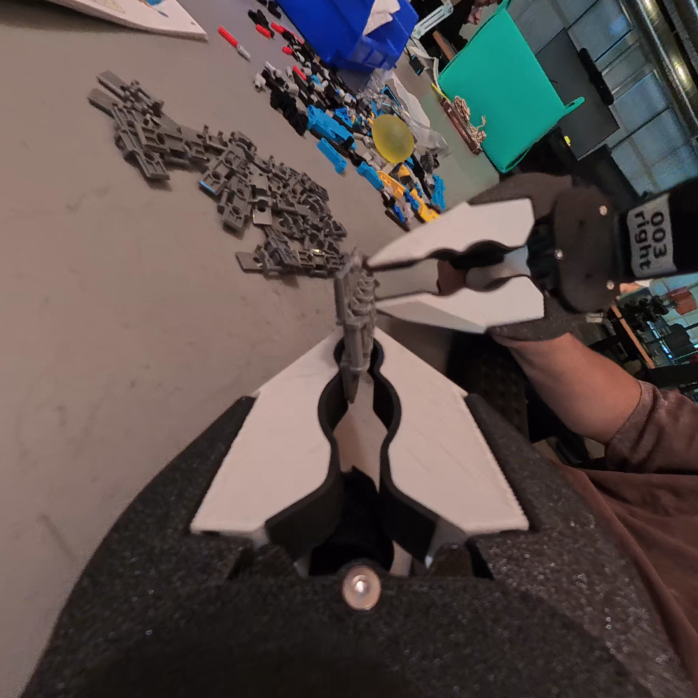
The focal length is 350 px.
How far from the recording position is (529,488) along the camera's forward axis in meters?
0.07

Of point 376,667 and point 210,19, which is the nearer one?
point 376,667

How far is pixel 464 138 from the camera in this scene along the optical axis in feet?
3.53

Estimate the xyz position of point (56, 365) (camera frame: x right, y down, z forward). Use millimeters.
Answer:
(-95, 6, 120)

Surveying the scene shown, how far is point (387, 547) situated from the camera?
16.5 cm

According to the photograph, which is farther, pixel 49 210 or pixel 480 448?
pixel 49 210

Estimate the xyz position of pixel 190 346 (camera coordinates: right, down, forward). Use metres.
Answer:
(-0.067, -0.001, 0.154)

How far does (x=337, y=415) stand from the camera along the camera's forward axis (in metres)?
0.10

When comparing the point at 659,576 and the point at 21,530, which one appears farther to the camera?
the point at 659,576

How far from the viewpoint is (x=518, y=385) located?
0.34 metres

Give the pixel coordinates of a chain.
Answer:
(355, 304)

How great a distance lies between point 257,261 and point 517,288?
0.486 ft

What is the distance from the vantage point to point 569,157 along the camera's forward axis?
2702 mm

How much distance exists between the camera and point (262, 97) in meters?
0.31

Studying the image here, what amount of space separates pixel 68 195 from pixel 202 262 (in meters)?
0.05

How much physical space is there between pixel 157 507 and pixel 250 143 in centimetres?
24.8

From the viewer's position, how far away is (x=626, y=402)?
381mm
